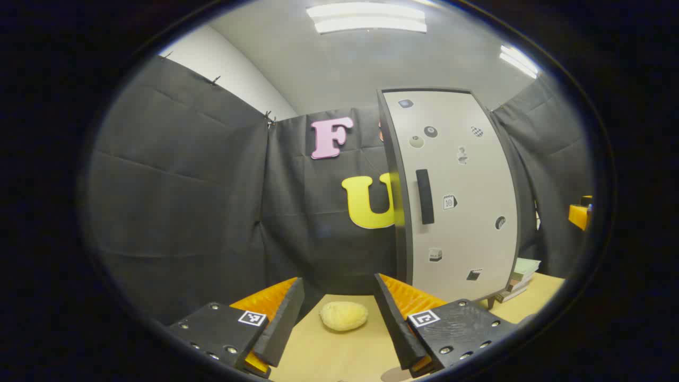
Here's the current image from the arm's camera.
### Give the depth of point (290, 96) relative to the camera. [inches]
About 104.6 inches

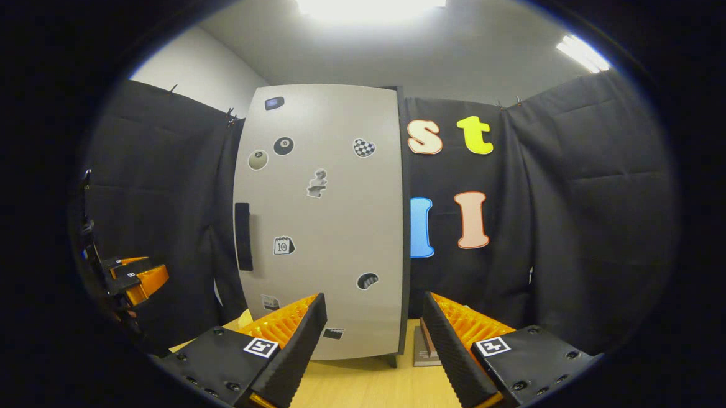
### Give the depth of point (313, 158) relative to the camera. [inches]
About 15.4 inches

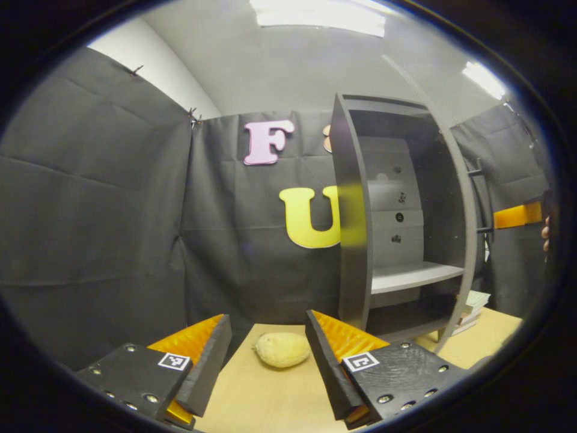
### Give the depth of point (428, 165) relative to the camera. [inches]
About 5.2 inches

